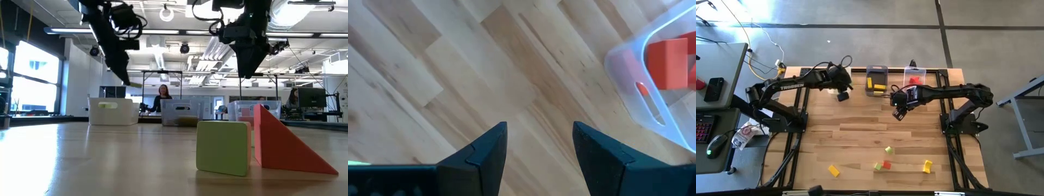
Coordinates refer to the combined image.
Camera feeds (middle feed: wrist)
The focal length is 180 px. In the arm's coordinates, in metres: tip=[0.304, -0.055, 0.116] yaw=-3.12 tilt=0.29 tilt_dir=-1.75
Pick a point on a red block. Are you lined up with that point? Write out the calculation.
Red block: at (670, 56)
Going straight down, the gripper lands at: (527, 104)
Gap right in the picture ~ 0.173 m
Gap up in the picture ~ 0.062 m
Picture right, in the arm's axes = (cos(yaw), sin(yaw)) = (cos(-3.12), sin(-3.12)) = (-1.000, -0.022)
Picture up, in the arm's axes = (-sin(yaw), cos(yaw)) = (0.022, -1.000)
Move = gap right * picture right + gap up * picture up = 0.173 * (-1.000, -0.022) + 0.062 * (0.022, -1.000) = (-0.172, -0.066) m
Target = tip + move = (0.304, -0.055) + (-0.172, -0.066) = (0.132, -0.121) m
Length of the move = sqrt((-0.172)**2 + (-0.066)**2) = 0.184 m
Lined up (within 0.02 m)? 0.184 >= 0.02, so no
